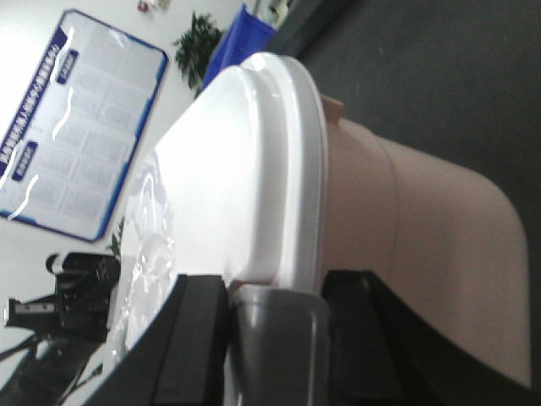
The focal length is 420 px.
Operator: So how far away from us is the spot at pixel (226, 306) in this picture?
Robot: About 103 mm
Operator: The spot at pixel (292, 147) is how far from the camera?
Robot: About 125 mm
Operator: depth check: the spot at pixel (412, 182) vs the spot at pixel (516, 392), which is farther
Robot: The spot at pixel (412, 182)
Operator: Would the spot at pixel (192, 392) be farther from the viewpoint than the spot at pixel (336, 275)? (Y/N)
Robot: N
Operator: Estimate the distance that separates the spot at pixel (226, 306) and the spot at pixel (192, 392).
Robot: About 35 mm
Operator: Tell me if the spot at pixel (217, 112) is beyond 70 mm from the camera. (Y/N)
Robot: Y
